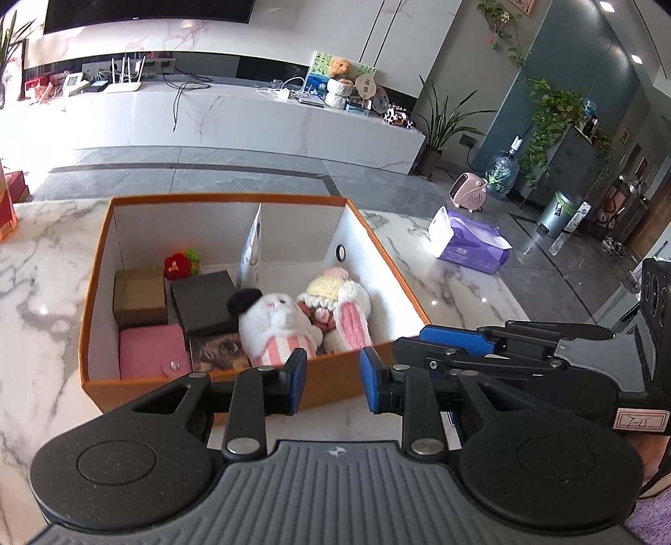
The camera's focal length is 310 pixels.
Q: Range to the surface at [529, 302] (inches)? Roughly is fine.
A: around 58 in
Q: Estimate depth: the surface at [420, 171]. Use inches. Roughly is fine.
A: around 80 in
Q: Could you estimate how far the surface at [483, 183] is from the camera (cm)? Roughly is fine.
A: around 180 cm
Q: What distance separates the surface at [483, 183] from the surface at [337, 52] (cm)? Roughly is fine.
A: around 122 cm
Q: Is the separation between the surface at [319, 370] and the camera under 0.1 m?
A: nope
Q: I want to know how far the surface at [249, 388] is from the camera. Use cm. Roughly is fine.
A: around 8 cm
